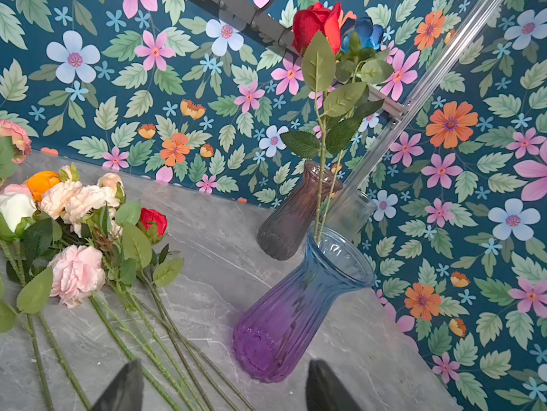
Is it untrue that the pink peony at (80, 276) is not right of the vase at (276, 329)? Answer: No
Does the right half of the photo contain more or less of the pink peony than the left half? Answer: Less
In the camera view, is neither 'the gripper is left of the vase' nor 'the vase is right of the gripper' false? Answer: Yes
